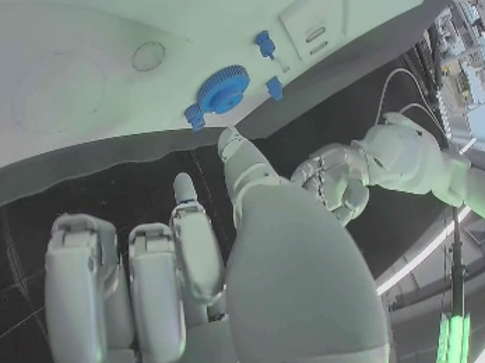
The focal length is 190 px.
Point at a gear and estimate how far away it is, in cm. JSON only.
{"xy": [222, 92], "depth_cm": 17.8}
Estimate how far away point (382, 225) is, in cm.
103.4
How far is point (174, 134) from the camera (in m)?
0.25
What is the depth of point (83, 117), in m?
0.11
